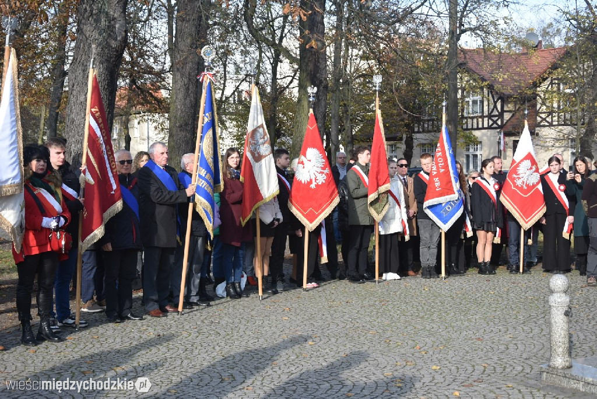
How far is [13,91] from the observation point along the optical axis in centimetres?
759

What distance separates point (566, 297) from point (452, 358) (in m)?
1.33

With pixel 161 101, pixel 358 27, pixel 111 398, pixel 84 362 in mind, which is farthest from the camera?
pixel 161 101

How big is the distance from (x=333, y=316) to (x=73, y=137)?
16.8 feet

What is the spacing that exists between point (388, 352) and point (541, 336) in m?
1.76

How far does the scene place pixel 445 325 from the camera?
331 inches

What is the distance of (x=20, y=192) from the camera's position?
7184 millimetres

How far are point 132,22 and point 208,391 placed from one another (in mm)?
11398

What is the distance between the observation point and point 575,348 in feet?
23.8

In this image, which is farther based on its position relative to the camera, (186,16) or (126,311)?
(186,16)

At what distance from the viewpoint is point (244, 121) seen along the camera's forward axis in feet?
136

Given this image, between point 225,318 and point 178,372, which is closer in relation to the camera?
point 178,372

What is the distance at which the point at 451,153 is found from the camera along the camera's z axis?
1268 cm

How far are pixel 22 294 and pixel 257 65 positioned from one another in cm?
1357

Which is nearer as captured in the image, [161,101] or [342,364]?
[342,364]

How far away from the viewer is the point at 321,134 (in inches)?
590

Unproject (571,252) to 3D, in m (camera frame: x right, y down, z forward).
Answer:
(5.68, 1.10, 15.60)

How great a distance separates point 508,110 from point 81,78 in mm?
38584

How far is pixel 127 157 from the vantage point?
967cm

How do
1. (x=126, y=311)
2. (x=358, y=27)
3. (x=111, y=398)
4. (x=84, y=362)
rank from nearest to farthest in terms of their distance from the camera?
1. (x=111, y=398)
2. (x=84, y=362)
3. (x=126, y=311)
4. (x=358, y=27)

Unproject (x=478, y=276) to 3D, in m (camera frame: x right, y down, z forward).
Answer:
(2.98, 1.28, 12.45)

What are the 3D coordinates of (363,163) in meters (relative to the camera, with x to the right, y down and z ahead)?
(1.03, -0.57, 11.88)

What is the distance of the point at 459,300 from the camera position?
10.0m
